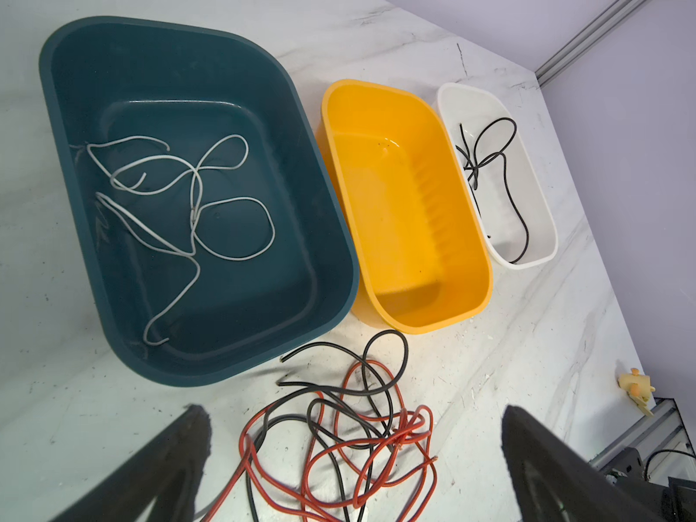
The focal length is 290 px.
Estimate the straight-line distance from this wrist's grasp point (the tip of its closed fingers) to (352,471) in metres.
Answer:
0.205

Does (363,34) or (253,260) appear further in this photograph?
(363,34)

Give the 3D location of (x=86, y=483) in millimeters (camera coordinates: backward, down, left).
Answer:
(-189, 129, 161)

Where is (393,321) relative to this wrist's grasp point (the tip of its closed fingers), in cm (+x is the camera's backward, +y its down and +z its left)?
(-14.6, -0.4, -3.5)

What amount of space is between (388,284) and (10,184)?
0.310 metres

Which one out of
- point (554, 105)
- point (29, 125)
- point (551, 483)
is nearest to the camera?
point (551, 483)

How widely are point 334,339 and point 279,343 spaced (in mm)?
87

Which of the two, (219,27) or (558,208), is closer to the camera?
(219,27)

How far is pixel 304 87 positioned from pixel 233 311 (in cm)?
25.9

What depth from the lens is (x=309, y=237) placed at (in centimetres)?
28.5

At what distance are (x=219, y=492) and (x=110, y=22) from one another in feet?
1.038

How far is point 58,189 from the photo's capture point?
0.222 meters

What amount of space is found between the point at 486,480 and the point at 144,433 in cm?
33.0

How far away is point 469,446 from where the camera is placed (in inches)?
12.52

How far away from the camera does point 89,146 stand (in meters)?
0.212

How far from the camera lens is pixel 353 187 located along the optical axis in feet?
1.111

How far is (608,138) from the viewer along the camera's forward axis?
622 millimetres

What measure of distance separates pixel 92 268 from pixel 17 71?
191mm

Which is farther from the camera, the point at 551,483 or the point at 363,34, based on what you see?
the point at 363,34

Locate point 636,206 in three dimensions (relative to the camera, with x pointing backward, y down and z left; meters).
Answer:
(-0.585, -0.106, -0.601)

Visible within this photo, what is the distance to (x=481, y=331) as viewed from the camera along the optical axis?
1.224 ft

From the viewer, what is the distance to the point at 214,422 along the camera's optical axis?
226 millimetres

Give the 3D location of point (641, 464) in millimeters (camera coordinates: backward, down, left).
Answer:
(-434, 290, -450)

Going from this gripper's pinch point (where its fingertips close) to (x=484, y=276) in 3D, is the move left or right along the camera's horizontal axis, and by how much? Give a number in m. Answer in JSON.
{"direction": "right", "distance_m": 0.145}

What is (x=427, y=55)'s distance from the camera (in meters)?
0.493

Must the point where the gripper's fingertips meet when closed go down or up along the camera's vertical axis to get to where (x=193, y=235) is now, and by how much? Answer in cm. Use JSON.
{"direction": "up", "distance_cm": 6.9}

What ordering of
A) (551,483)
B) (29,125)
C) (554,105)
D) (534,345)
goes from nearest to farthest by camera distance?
(551,483), (29,125), (534,345), (554,105)
